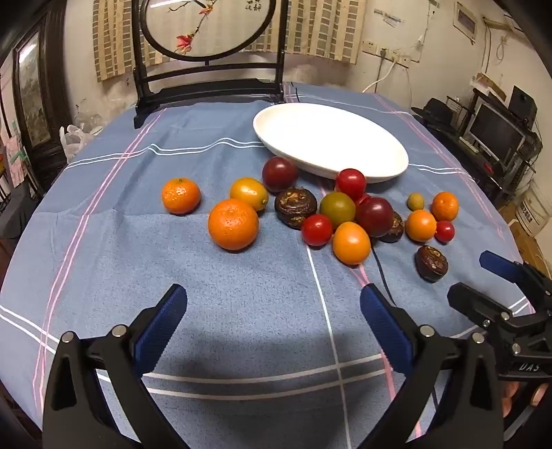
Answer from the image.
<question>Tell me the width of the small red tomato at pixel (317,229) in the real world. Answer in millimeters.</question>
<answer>29 mm.</answer>
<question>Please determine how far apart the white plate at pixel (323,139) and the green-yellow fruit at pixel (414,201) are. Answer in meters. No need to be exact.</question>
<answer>0.18 m.</answer>
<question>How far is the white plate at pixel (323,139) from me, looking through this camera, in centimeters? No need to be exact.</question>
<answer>34 cm.</answer>
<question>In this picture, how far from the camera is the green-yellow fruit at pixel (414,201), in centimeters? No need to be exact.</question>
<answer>24 cm.</answer>
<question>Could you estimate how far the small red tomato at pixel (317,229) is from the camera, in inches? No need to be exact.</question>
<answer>7 in.</answer>
